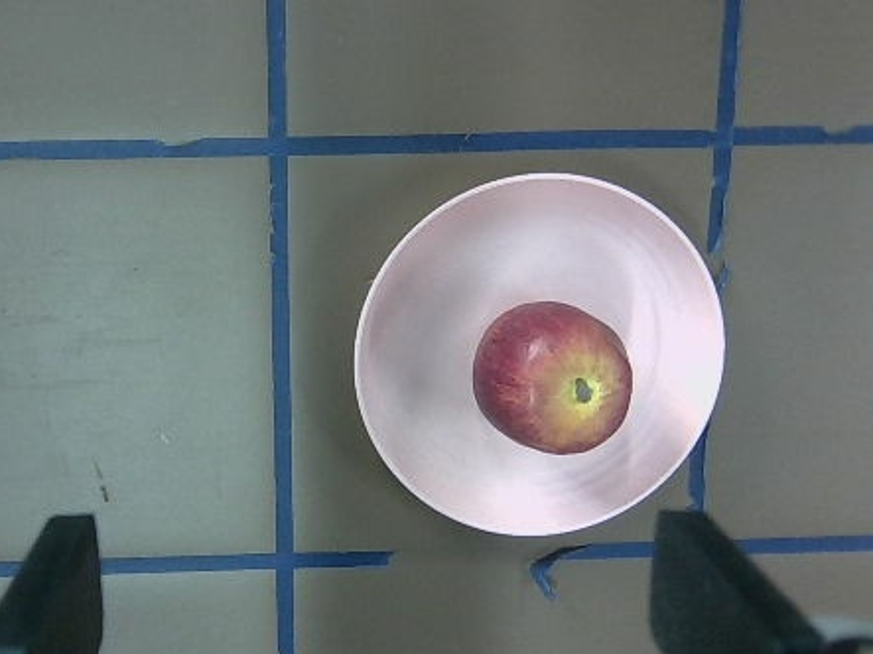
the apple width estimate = 76 mm
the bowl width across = 194 mm
